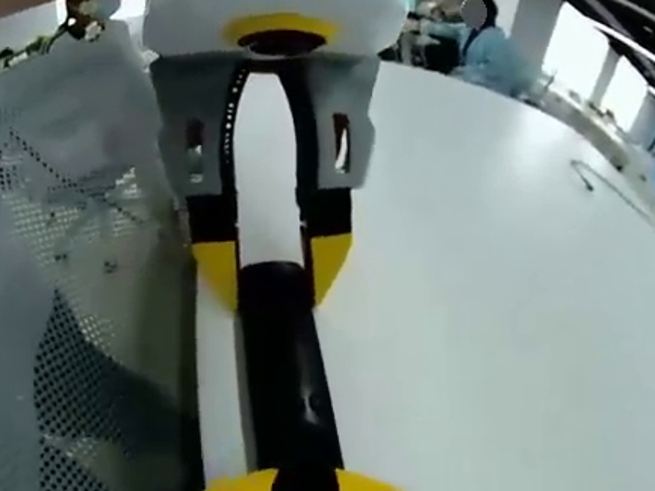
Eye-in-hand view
[request] Farther one, point (239,384) or point (542,287)?
[reply] point (542,287)
[request] From the camera's point of view, is point (194,58) or point (546,460) farther away?
[reply] point (546,460)
[request] Which is more close to camera, point (230,86) or point (521,182)?
[reply] point (230,86)
[request] Please tell me the depth of point (391,416) as seen from the camera. Use centimeters.
[reply] 14.2 cm
[request] Please compute the straight-line distance between point (521,182) and point (391,416). Use centimeters.
[reply] 35.3 cm
[request] how far between point (239,384) and point (230,86)
Use centimeters.
[reply] 13.5 cm
